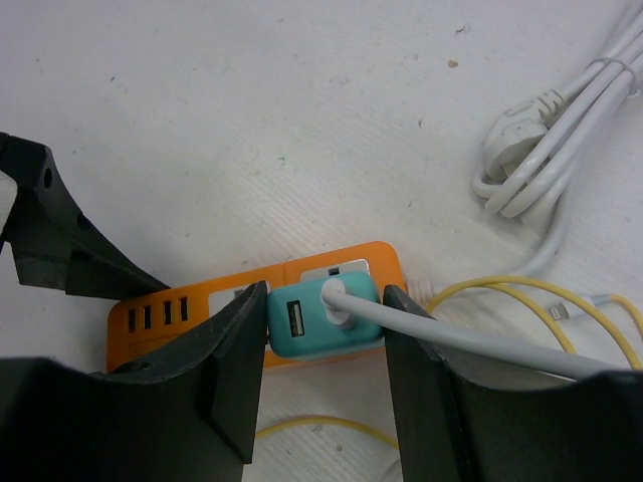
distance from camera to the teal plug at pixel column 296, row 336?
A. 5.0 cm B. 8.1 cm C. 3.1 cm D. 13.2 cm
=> D
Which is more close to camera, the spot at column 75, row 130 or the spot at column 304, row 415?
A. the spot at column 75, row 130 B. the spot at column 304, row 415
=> B
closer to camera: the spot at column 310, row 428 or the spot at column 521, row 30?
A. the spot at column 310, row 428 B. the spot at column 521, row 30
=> A
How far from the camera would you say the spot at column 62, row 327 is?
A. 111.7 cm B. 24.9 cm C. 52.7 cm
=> B
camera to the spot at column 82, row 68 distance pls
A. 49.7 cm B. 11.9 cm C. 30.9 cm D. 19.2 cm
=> C
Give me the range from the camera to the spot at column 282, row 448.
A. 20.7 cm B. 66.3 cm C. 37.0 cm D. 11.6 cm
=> A
